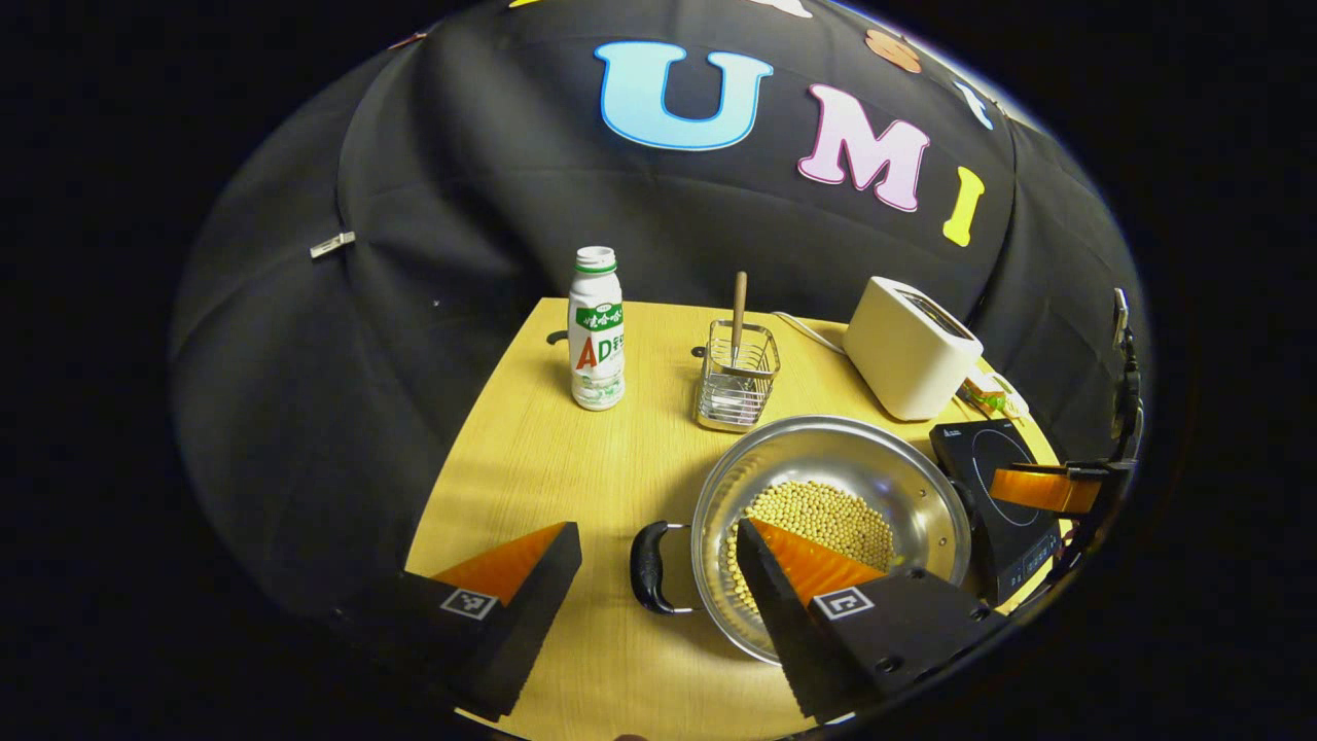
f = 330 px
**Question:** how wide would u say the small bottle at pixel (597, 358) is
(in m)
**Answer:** approximately 0.054 metres

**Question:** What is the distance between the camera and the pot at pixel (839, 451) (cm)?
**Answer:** approximately 29.5 centimetres

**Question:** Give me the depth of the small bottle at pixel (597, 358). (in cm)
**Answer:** approximately 33.1 centimetres

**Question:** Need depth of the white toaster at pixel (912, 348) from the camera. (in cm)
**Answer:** approximately 36.2 centimetres

